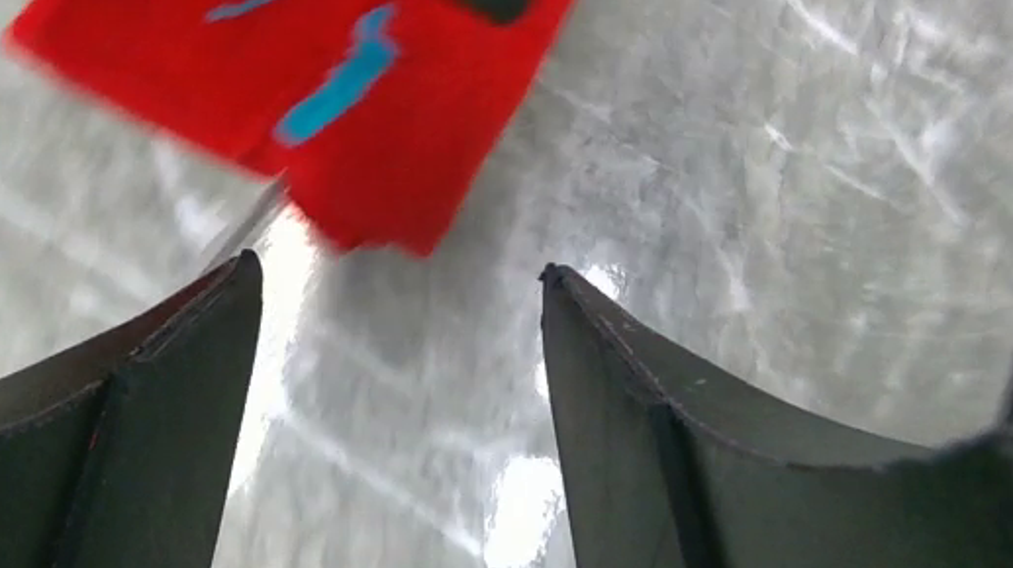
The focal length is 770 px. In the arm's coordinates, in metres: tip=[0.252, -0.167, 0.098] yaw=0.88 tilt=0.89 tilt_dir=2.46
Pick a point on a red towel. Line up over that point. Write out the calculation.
Red towel: at (204, 8)
Spot straight below the gripper: (417, 249)
Gap right in the image ≈ -0.065 m
Gap up in the image ≈ 0.072 m
Image right, in the arm's axes = (cos(yaw), sin(yaw)) = (cos(0.88), sin(0.88)) = (0.637, 0.771)
Image up, in the arm's axes = (-sin(yaw), cos(yaw)) = (-0.771, 0.637)
Move = gap right * image right + gap up * image up = -0.065 * (0.637, 0.771) + 0.072 * (-0.771, 0.637) = (-0.097, -0.004) m
New position = tip + move = (0.252, -0.167) + (-0.097, -0.004) = (0.155, -0.171) m
Length of the move = sqrt((-0.097)^2 + (-0.004)^2) = 0.097 m
Lined up already (within 0.02 m)? 0.097 >= 0.02, so no
